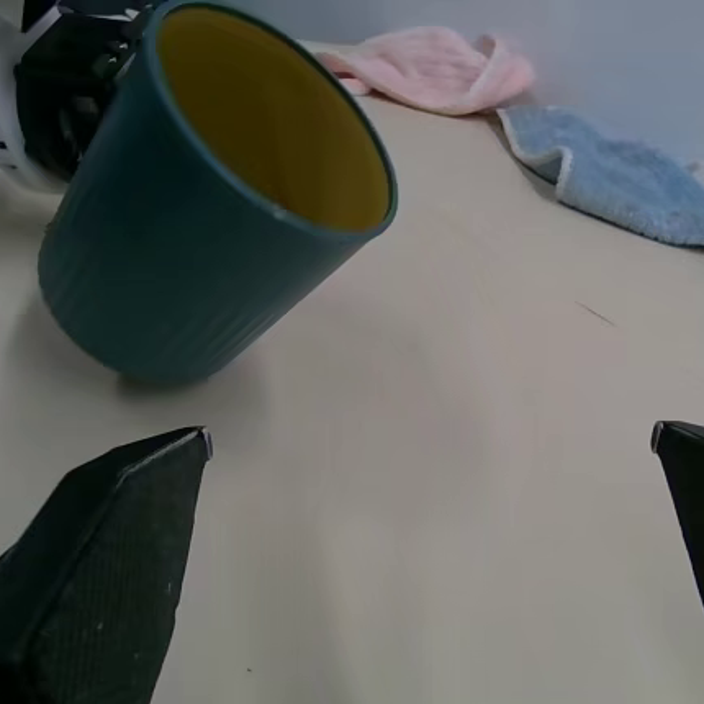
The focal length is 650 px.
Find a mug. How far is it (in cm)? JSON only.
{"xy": [233, 179], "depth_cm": 14.8}
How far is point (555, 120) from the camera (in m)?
0.688
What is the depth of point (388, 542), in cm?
20.5
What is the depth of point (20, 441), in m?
0.200
